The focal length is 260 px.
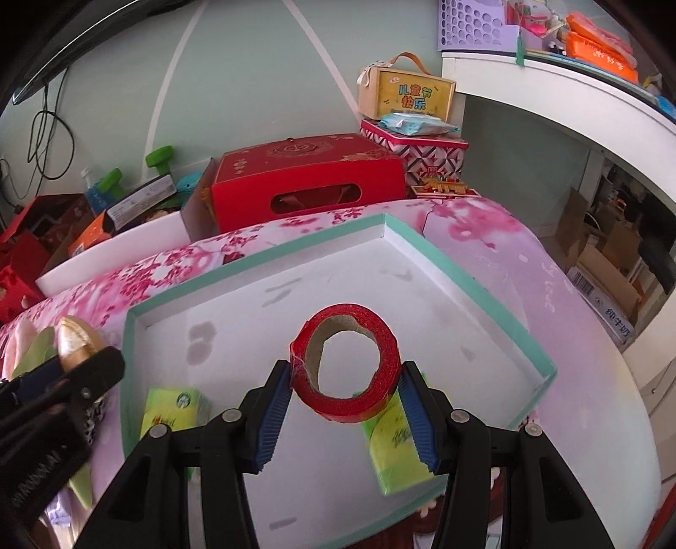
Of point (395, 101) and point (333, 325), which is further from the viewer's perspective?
point (395, 101)

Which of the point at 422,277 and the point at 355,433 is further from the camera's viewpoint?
the point at 422,277

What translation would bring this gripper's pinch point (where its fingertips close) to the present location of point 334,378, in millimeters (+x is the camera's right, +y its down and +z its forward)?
(-6, 19, 46)

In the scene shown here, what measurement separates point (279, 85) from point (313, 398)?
0.634m

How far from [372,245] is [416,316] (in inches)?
4.01

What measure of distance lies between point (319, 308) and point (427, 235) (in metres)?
0.156

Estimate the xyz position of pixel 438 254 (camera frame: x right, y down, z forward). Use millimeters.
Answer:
(87, -40, 224)

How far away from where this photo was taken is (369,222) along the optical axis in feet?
0.879

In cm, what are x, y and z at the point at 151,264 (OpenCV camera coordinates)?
(-25.6, -4.5, 27.8)

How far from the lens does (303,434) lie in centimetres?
14.7

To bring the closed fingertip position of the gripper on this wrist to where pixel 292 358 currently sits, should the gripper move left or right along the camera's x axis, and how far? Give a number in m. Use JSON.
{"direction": "left", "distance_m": 0.025}

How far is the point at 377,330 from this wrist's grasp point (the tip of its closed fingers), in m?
0.030

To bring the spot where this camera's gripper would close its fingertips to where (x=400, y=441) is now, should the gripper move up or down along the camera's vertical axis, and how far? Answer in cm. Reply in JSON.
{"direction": "down", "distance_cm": 4.0}

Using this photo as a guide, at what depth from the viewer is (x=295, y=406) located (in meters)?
0.161

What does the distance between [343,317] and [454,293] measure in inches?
5.30

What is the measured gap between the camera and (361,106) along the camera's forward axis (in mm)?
502

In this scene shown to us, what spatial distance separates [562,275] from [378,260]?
24.4 cm

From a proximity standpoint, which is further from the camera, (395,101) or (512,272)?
(395,101)

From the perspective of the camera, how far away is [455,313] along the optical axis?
0.682 ft

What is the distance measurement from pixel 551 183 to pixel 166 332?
1.483m

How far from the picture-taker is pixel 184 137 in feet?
1.443

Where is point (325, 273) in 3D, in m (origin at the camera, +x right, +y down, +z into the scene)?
(-0.017, -0.023, 0.246)

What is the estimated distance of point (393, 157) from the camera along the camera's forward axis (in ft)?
1.339

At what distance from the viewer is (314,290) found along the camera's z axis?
233 millimetres

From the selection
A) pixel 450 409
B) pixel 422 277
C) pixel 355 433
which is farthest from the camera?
pixel 422 277

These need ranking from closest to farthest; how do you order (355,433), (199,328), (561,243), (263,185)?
(355,433) < (199,328) < (263,185) < (561,243)

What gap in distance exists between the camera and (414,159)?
0.461 m
